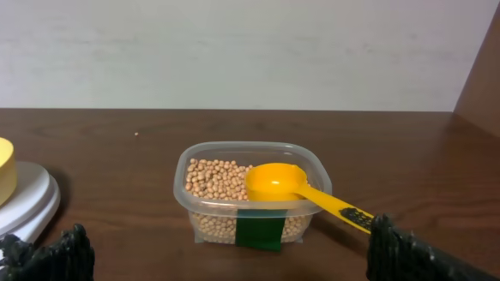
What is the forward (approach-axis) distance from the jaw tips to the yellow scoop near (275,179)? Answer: 0.188 m.
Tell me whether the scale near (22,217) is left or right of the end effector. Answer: Left.
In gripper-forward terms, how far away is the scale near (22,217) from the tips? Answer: 0.157 m.
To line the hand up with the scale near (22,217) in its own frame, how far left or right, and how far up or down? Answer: 0.207 m left; 0.107 m down.
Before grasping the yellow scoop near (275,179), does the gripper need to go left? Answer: No.
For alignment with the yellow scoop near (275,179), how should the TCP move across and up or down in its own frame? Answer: 0.055 m right; 0.079 m down.
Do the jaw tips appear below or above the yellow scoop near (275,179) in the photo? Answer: Below.
